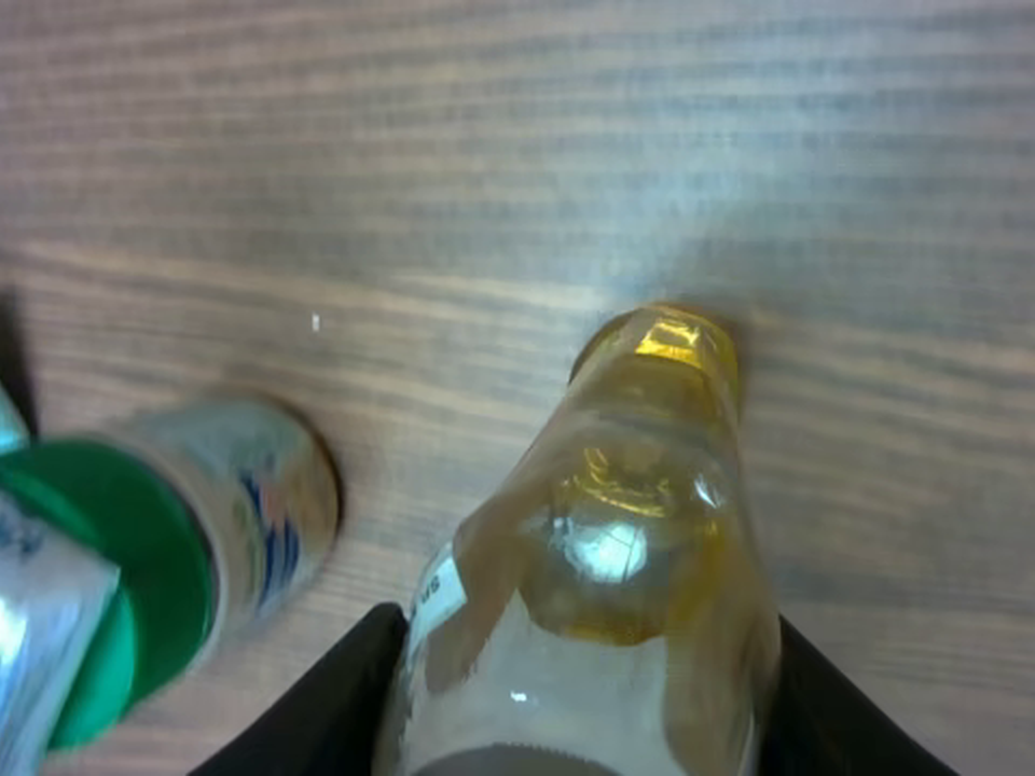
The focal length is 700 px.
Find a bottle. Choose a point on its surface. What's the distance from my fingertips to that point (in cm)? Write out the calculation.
Where the fingertips would meet: at (591, 641), depth ≈ 9.5 cm
Bottle: at (190, 488), depth ≈ 16.3 cm
Ahead = object depth - fingertip depth = 16.3 - 9.5 = 6.8 cm
Right of the fingertips ≈ -9.4 cm
Down from the fingertips ≈ -1.0 cm
Straight-line distance = √(ahead² + right² + down²) = √(6.8² + (-9.4)² + (-1.0)²) = 11.6 cm
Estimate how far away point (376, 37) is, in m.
0.195
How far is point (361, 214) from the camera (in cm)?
20.4
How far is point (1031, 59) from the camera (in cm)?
16.9
